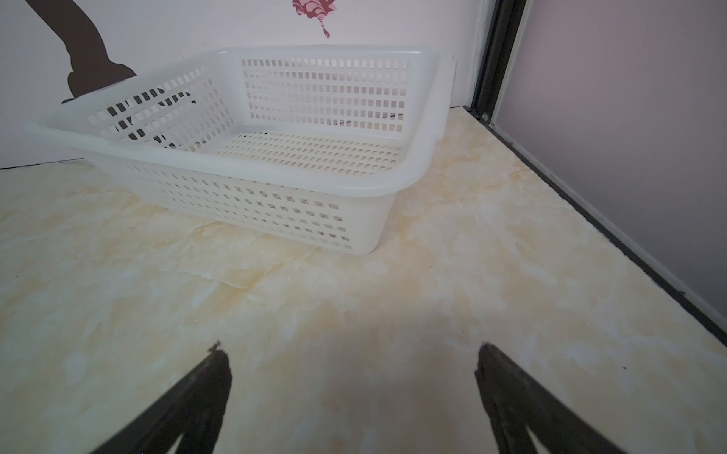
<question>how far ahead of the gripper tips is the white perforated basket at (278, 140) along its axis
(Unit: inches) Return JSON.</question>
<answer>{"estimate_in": 12.8}</answer>
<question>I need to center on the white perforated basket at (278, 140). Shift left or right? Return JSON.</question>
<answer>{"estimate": "left"}</answer>
